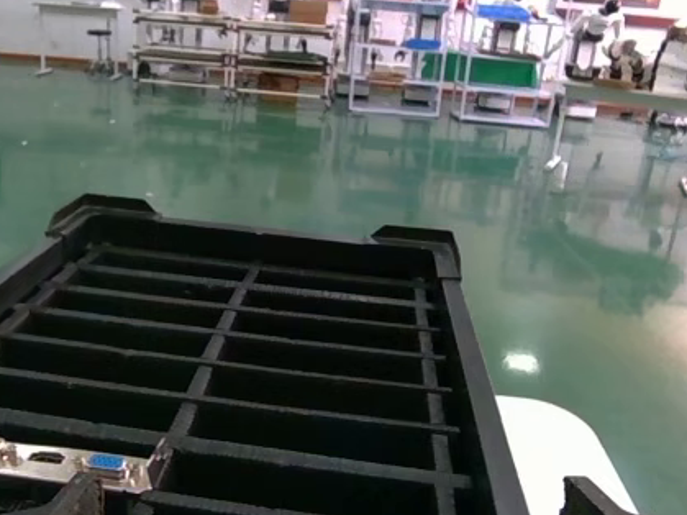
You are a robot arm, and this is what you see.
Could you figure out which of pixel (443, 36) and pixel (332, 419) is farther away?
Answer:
Pixel (443, 36), it's more distant.
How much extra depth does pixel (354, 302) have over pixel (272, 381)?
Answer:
Around 10.2 centimeters, I think.
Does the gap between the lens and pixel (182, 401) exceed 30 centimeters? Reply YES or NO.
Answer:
YES
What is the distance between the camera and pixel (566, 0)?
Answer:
Its depth is about 598.0 centimeters.
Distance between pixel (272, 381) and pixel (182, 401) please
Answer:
Looks like 6.0 centimeters.
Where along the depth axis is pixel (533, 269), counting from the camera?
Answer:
Close to 303.5 centimeters.
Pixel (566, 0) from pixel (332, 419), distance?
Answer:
Around 647.7 centimeters, point to point.
